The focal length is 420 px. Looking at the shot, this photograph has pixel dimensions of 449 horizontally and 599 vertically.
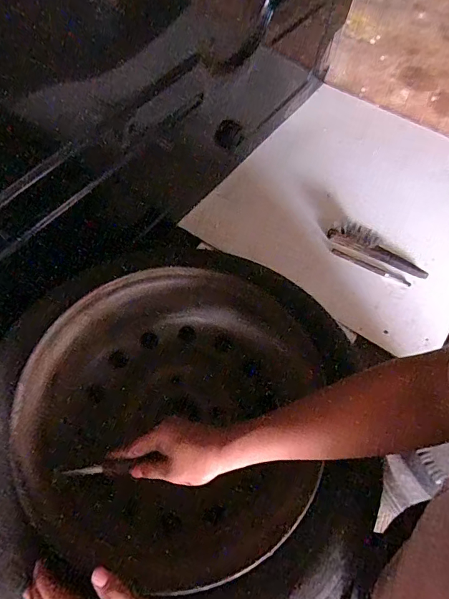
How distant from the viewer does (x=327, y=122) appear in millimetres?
1052

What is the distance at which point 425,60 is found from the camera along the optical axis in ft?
3.103

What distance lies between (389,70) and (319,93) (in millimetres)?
172

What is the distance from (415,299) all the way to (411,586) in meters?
0.546

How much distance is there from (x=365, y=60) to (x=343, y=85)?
8.1 centimetres

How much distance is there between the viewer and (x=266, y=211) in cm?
88.2

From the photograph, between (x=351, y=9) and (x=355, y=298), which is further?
(x=351, y=9)

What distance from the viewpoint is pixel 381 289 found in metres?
0.823

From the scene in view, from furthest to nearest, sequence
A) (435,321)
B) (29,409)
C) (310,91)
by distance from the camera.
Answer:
(310,91)
(435,321)
(29,409)

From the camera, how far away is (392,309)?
802 millimetres

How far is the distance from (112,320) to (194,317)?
11.8 centimetres

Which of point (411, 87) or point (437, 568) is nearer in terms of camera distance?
point (437, 568)

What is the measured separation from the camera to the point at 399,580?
1.332 feet

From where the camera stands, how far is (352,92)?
43.32 inches

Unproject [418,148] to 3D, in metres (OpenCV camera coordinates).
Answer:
(0.475, -0.370, 1.027)

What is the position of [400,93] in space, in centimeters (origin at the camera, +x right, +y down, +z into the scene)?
(42.9, -50.1, 102.4)

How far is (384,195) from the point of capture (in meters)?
0.938

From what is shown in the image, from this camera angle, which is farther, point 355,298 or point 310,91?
point 310,91

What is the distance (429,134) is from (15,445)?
3.557 ft

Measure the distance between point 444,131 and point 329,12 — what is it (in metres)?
0.391

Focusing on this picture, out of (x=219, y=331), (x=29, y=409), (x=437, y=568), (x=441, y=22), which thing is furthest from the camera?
(x=441, y=22)

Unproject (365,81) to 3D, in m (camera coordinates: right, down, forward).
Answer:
(0.354, -0.549, 1.058)

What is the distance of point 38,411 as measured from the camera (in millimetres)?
529
